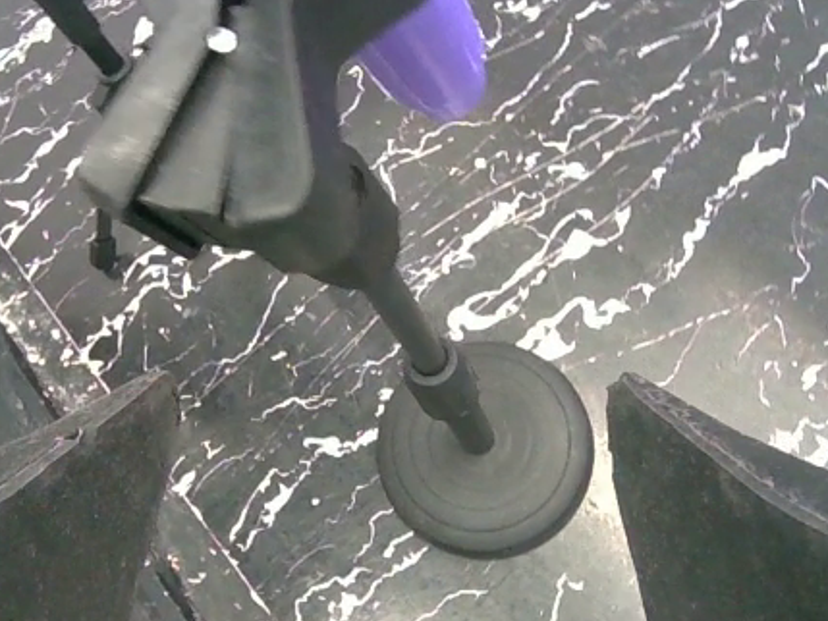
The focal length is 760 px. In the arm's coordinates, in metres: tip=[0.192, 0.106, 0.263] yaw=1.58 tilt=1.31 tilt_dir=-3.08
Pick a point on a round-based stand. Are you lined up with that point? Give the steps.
Round-based stand: at (493, 504)
Going straight down, the gripper lands at: (501, 541)
Error right in the image ≈ -0.002 m
Error up in the image ≈ 0.016 m
Image right, in the arm's axes = (cos(yaw), sin(yaw)) = (cos(1.58), sin(1.58)) = (-0.009, 1.000)
Image up, in the arm's axes = (-sin(yaw), cos(yaw)) = (-1.000, -0.009)
Move = error right × image right + error up × image up = -0.002 × (-0.009, 1.000) + 0.016 × (-1.000, -0.009) = (-0.016, -0.002) m
Target = tip + move = (0.192, 0.106) + (-0.016, -0.002) = (0.176, 0.104) m
Distance to move = √((-0.016)² + (-0.002)²) = 0.016 m
Lined up (within 0.02 m)? 0.016 < 0.02, so yes
